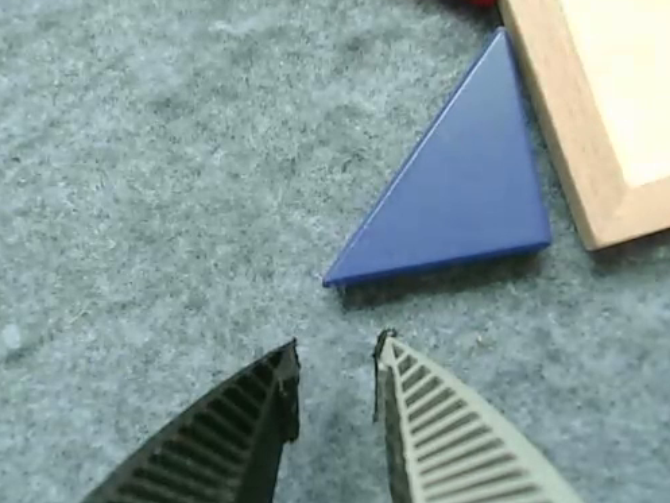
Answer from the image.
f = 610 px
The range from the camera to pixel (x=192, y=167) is 14.5 cm.
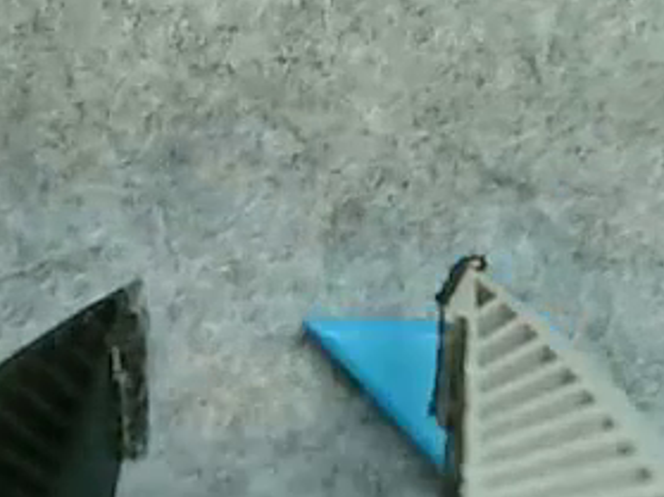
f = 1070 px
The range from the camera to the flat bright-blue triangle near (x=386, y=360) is 15.3 cm.
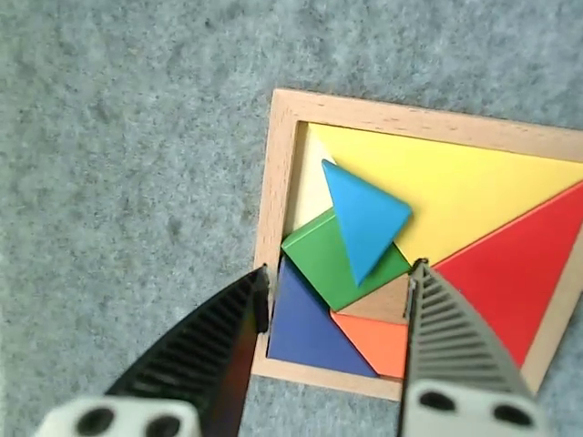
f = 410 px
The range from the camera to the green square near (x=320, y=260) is 15.6 cm.
